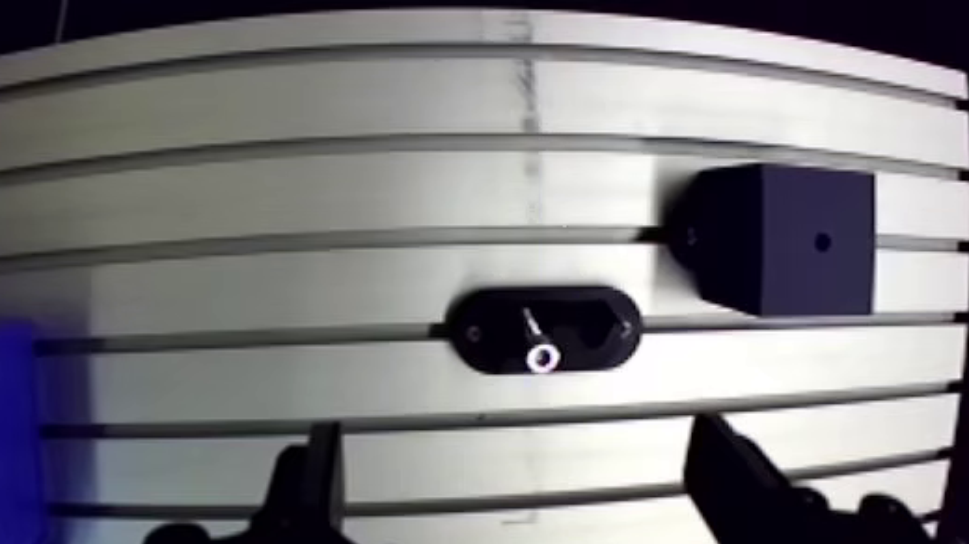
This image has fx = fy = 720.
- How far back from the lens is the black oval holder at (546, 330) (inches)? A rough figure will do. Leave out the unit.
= 14
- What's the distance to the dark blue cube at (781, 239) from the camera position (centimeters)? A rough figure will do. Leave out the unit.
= 30
